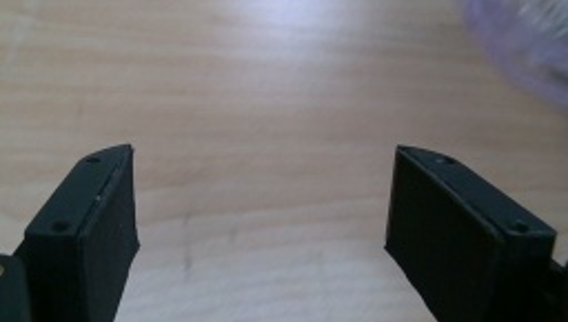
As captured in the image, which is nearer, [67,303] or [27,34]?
[67,303]

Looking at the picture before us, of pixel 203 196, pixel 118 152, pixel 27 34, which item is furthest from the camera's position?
pixel 27 34

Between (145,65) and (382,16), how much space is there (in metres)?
0.124

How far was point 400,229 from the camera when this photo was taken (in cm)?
10.9

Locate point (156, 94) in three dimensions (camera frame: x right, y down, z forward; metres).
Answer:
(-0.054, -0.028, 0.196)

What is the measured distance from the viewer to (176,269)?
0.514 feet

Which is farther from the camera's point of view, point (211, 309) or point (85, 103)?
point (85, 103)

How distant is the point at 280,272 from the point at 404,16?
157 mm

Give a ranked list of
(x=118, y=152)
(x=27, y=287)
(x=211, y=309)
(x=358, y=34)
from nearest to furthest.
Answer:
(x=27, y=287) < (x=118, y=152) < (x=211, y=309) < (x=358, y=34)

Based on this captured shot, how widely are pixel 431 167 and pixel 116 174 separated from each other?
0.060 meters

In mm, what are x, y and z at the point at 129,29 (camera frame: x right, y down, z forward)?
(-72, -61, 216)

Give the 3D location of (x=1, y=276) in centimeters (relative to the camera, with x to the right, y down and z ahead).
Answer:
(-3.9, 1.6, 6.2)

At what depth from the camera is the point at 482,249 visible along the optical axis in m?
0.080

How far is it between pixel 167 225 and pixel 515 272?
115 millimetres

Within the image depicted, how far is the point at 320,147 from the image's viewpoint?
0.197 metres

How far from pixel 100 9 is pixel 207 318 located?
0.505 ft

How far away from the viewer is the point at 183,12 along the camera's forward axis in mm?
229

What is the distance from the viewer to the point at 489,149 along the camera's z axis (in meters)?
0.213

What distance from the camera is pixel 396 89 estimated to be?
22.3 cm

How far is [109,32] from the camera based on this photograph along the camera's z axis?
0.212 meters

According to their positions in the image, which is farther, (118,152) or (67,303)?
(118,152)

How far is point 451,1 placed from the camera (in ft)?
0.882

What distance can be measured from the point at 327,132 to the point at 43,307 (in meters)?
0.148
